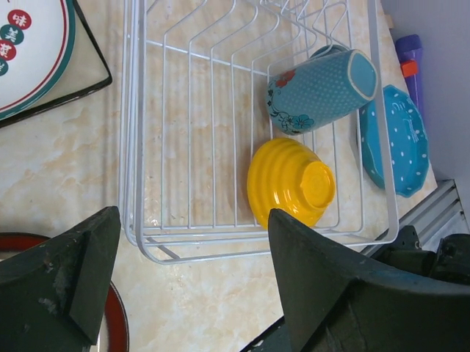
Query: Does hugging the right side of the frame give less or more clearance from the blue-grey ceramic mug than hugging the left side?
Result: less
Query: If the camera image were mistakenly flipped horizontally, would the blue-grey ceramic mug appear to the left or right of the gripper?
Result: left
